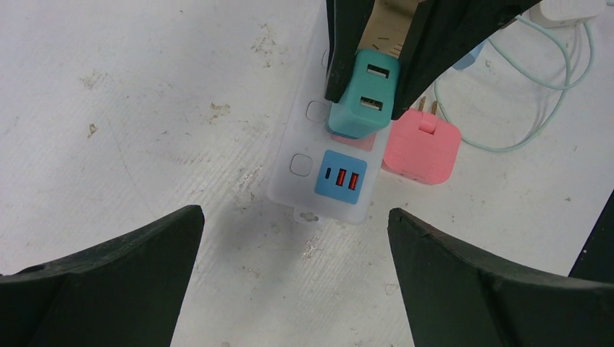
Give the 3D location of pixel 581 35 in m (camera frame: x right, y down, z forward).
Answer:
(0.273, -0.140, 0.306)

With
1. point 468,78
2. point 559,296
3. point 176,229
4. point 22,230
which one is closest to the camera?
point 559,296

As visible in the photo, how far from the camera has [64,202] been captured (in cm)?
23.4

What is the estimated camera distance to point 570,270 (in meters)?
0.29

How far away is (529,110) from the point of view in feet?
0.97

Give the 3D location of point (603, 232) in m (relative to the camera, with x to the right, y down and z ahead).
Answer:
(0.289, 0.053, 0.300)

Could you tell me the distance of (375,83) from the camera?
0.16 m

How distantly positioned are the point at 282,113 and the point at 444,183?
0.514ft

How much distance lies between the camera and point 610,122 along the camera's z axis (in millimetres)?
306

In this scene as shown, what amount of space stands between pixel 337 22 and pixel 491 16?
0.06 m

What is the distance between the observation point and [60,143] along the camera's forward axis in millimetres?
236

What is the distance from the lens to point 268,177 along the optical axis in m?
0.26

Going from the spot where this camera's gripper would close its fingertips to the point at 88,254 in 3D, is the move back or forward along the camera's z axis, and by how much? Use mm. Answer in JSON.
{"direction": "back", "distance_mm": 63}

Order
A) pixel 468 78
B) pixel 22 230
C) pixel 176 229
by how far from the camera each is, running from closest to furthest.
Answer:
pixel 176 229 < pixel 22 230 < pixel 468 78

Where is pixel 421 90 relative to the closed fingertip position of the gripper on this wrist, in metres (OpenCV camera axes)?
(0.064, -0.061, 0.008)

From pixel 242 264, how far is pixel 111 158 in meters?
0.13

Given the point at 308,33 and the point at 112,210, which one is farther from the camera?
the point at 308,33

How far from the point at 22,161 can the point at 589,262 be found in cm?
49.7

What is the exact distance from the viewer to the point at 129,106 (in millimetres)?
244

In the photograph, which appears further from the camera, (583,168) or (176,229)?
(583,168)

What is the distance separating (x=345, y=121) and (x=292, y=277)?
14.6 cm

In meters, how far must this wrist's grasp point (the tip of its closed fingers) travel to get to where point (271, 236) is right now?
0.11

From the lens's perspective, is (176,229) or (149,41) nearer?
(176,229)

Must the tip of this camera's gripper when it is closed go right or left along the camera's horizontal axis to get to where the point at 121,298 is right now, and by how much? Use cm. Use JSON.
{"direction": "left", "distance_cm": 4.5}

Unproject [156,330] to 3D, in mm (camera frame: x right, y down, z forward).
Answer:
(-50, 52, 105)

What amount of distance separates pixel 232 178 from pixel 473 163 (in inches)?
8.46

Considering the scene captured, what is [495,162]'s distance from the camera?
28.7 cm
